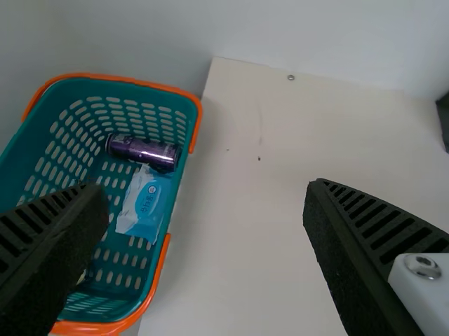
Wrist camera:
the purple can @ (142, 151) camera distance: 57 cm
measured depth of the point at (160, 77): 67 cm
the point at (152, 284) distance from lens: 33 cm
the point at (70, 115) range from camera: 51 cm
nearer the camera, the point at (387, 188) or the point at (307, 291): the point at (307, 291)
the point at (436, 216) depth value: 46 cm
